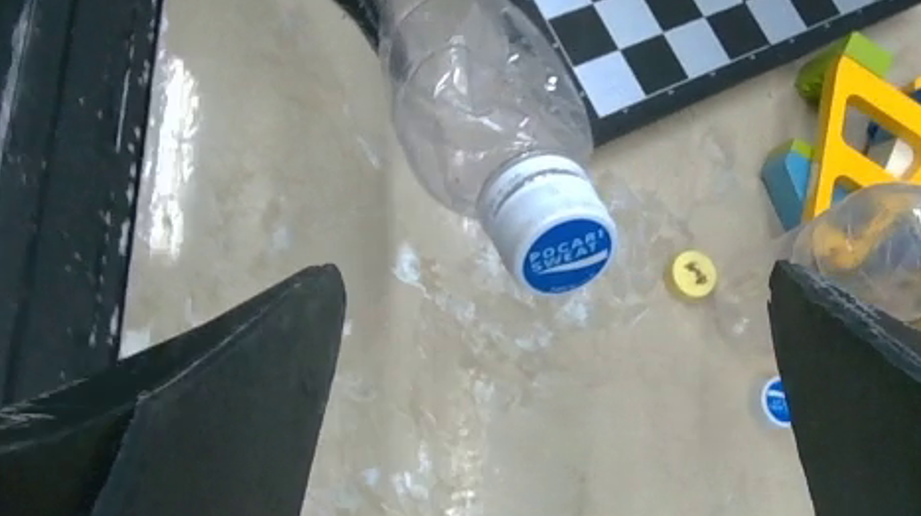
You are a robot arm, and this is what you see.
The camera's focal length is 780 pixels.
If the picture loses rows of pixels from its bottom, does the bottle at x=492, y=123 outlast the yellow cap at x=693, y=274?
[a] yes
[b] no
a
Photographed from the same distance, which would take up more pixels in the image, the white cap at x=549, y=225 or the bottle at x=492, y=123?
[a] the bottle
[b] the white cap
a
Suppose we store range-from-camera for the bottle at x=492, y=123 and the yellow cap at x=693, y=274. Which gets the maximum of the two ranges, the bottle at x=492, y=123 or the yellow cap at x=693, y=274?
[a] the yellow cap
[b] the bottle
a
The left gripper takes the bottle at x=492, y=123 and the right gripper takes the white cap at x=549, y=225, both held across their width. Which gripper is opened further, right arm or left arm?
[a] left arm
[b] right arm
a
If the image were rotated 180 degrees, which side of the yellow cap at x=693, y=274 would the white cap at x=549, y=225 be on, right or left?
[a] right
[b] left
a
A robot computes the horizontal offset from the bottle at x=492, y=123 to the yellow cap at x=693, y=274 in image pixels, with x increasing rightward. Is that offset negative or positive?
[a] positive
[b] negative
a
